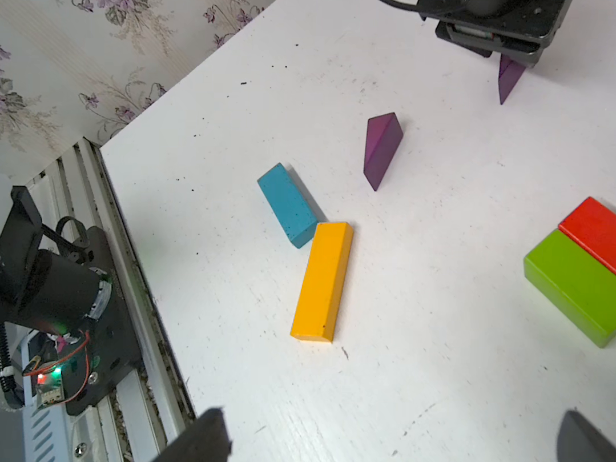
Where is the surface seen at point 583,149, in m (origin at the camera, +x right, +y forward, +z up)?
(0.214, 0.261, 0.059)

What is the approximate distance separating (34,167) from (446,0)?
61.4 cm

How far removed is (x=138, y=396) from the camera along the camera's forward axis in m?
0.360

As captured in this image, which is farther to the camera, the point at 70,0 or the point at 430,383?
the point at 70,0

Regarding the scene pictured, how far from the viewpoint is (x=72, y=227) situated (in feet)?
1.679

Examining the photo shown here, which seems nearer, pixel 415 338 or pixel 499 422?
pixel 499 422

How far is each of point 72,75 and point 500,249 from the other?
602mm

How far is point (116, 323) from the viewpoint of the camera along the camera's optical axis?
39.7cm

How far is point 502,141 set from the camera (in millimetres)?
300

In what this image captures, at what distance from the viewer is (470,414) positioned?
0.744 feet

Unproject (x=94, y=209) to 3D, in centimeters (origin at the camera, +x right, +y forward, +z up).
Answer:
(-25.2, 53.0, 2.7)

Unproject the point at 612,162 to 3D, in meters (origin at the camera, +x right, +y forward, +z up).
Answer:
(0.226, 0.246, 0.047)

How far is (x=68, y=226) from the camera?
516mm

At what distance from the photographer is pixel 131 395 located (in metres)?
0.365

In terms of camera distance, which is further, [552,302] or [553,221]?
[553,221]

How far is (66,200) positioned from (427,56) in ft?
1.594

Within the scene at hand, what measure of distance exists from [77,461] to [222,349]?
135 mm

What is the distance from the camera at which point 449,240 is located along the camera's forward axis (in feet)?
0.932

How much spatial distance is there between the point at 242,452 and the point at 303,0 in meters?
0.537

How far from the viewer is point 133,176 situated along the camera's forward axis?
0.534m

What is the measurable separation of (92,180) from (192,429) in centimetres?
54.1

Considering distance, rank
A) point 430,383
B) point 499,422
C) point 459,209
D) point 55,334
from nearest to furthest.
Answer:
1. point 499,422
2. point 430,383
3. point 459,209
4. point 55,334

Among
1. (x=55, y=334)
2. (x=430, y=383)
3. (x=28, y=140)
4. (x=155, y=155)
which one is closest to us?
(x=430, y=383)
